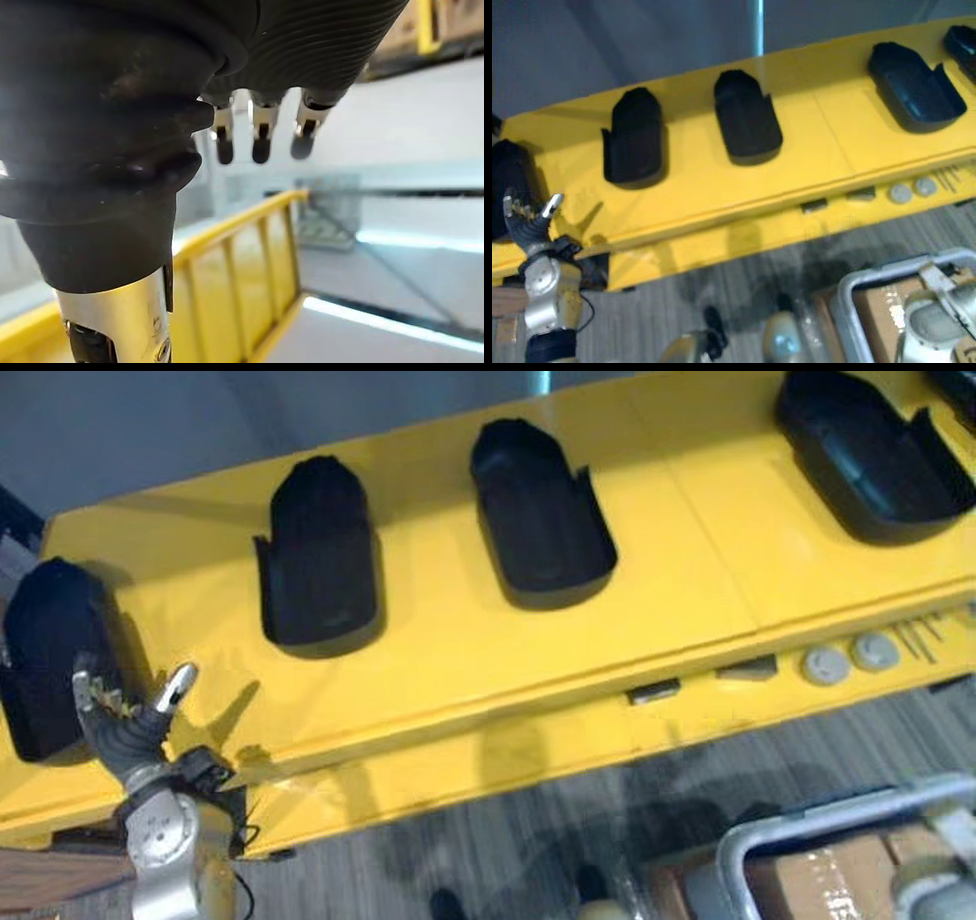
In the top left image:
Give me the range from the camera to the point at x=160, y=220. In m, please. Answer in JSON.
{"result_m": 0.068}

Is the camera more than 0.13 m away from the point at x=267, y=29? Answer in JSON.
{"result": false}

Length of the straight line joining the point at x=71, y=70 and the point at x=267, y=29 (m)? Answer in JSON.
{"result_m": 0.050}

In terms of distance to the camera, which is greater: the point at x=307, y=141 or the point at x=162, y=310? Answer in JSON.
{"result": "point at x=307, y=141"}

